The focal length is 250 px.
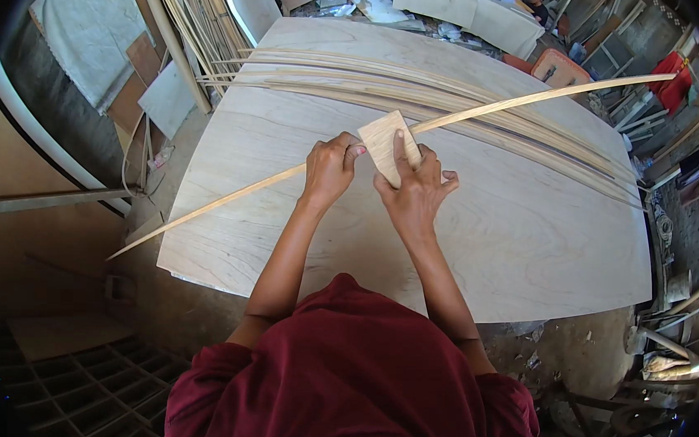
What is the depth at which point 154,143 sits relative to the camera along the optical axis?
1.382 metres

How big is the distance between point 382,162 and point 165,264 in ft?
2.042

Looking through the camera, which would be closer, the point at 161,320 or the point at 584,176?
the point at 584,176

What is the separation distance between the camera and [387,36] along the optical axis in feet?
3.020

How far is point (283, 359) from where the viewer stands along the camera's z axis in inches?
8.09

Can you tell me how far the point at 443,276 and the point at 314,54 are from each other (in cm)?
92.9

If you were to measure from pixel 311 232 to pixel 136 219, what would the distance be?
1.747m

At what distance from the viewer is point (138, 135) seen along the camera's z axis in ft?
4.154

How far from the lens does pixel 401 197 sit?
0.312 metres

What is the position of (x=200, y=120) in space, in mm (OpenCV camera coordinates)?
(-1126, -725, 1564)

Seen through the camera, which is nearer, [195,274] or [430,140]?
[195,274]

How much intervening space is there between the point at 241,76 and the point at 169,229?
61.6cm

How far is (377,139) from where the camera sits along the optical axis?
328 mm

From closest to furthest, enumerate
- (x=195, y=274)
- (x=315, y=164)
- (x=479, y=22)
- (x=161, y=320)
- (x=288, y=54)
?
(x=315, y=164)
(x=195, y=274)
(x=288, y=54)
(x=161, y=320)
(x=479, y=22)

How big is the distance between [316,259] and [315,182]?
1.004 feet

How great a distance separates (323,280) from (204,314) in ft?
3.437

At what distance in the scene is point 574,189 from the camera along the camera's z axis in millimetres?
735

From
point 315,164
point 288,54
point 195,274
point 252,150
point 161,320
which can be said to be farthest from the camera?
point 161,320

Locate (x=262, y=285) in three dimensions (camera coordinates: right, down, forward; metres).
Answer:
(-0.123, 0.095, 0.338)

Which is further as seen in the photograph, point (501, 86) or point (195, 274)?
point (501, 86)

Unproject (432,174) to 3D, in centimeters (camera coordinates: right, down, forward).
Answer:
(10.8, -5.7, 31.3)

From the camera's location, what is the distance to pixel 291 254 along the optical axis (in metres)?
0.343

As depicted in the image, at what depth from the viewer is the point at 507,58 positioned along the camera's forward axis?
149.3cm
